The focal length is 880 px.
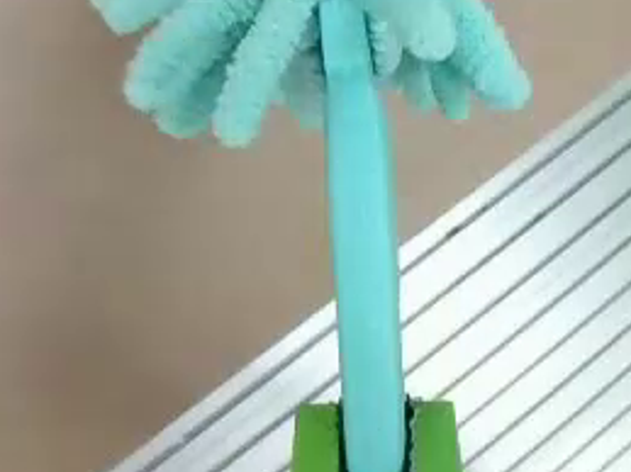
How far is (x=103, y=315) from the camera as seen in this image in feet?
1.197

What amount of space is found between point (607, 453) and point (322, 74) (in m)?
0.583

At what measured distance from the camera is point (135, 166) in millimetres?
355

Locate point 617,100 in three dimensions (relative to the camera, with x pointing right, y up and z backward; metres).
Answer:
(0.204, 0.093, -0.572)

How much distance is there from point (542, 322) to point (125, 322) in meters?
0.328

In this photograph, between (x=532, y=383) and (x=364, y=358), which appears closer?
(x=364, y=358)

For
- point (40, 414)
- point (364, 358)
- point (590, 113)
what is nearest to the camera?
point (364, 358)

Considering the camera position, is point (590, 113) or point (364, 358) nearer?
point (364, 358)

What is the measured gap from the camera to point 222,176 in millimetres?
366

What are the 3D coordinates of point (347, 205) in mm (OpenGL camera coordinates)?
(4, 4, -126)

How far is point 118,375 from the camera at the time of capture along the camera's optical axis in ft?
1.222

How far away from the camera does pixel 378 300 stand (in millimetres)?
127

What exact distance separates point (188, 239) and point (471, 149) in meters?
0.133

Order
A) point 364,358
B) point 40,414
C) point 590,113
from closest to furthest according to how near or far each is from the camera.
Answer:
point 364,358
point 40,414
point 590,113

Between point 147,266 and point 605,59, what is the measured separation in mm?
235

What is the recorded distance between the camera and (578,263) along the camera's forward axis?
1.941 ft

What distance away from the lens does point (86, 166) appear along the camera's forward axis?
350 millimetres

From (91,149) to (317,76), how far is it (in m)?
0.233

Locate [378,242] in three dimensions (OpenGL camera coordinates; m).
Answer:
(0.009, -0.001, -0.126)

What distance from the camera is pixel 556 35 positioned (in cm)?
39.5

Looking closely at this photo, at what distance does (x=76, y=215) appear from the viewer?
35.3 centimetres

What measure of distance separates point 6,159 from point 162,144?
0.064 metres
